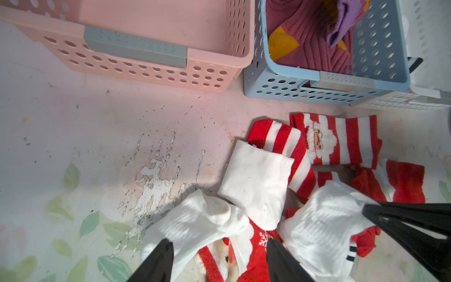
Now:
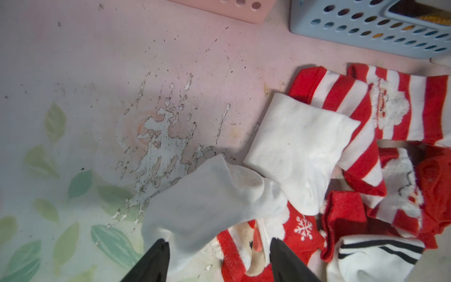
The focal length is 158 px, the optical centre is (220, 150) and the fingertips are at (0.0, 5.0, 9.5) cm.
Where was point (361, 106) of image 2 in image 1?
[298, 145]
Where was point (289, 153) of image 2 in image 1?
[249, 184]
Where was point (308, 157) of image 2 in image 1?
[263, 186]
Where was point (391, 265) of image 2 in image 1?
[336, 261]
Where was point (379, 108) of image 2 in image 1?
[315, 143]
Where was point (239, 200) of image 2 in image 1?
[212, 223]
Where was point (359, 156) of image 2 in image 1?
[303, 181]
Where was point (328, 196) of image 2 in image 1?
[284, 213]
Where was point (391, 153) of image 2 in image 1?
[327, 176]
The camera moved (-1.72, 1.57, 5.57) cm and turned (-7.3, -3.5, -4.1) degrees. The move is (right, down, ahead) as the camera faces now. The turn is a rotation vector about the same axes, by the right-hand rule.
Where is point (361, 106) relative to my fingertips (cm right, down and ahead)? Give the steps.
Same point in image 1: (298, 145)
Lens distortion: small
Corrected for the turn = (298, 145) rotated by (7.3, 3.5, 4.1) degrees = (312, 130)
Shift in x = 312 - 361 = -49 px
Pixels from centre = 312 - 220 = 92 px
Depth = (focal length * move right - pixels from centre * move ahead) / shift = (158 * (-1.72) - 92 * 5.57) / (-49) = (-271.76 - 512.44) / (-49) = -784.2 / (-49) = 16.0 cm
Right of the camera: about 14.3 cm
Down from the camera: about -4.2 cm
From the fingertips = (right, down, depth) - fingertips = (14.3, -4.2, 16.0) - (0.0, 5.0, 9.5) = (14.3, -9.2, 6.5) cm
If I closed now, would that point be between the fingertips? no
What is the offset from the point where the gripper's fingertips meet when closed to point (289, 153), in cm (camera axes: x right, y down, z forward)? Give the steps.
Same point in image 1: (249, 184)
Lens distortion: small
Corrected for the turn = (249, 184) rotated by (7.3, 3.5, 4.1) degrees = (257, 166)
Shift in x = 257 - 289 = -32 px
Pixels from centre = 257 - 220 = 37 px
Depth = (focal length * move right - pixels from centre * move ahead) / shift = (158 * (-1.72) - 37 * 5.57) / (-32) = (-271.76 - 206.09) / (-32) = -477.85 / (-32) = 14.9 cm
Right of the camera = (x - centre x) * depth / focal length = (289 - 220) * 14.9 / 158 = 6.5 cm
Down from the camera = (y - centre y) * depth / focal length = (153 - 150) * 14.9 / 158 = 0.3 cm
From the fingertips = (right, down, depth) - fingertips = (6.5, 0.3, 14.9) - (0.0, 5.0, 9.5) = (6.5, -4.7, 5.4) cm
If I closed now, would that point be between the fingertips? no
